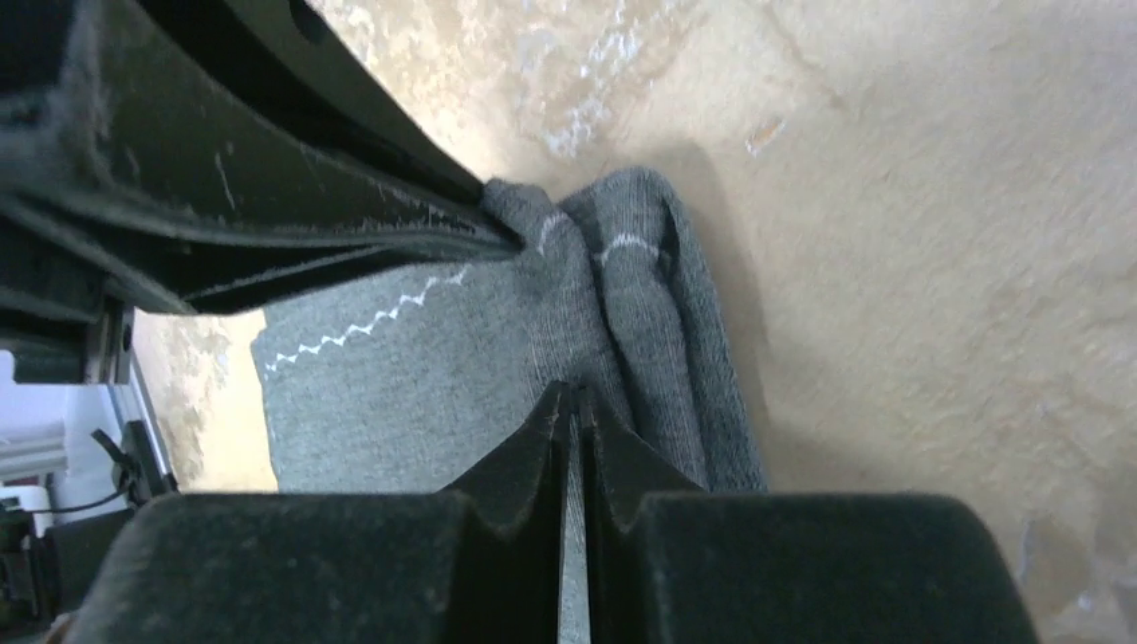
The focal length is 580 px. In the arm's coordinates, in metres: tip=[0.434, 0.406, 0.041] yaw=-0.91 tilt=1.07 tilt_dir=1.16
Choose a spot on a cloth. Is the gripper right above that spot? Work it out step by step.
Cloth: pixel (412, 358)
Where the gripper would land: (619, 384)
Offset right in the image ~ -0.096 m
Offset up in the image ~ 0.004 m
Image right, in the arm's axes = (cos(yaw), sin(yaw)) = (cos(-0.91), sin(-0.91)) = (0.614, -0.790)
Image up, in the arm's axes = (-sin(yaw), cos(yaw)) = (0.790, 0.614)
Move = offset right * image right + offset up * image up = -0.096 * (0.614, -0.790) + 0.004 * (0.790, 0.614) = (-0.056, 0.078) m
Target = tip + move = (0.434, 0.406) + (-0.056, 0.078) = (0.378, 0.484) m
Length of the move = sqrt((-0.056)**2 + 0.078**2) = 0.096 m
Lined up (within 0.02 m)? 0.096 >= 0.02, so no
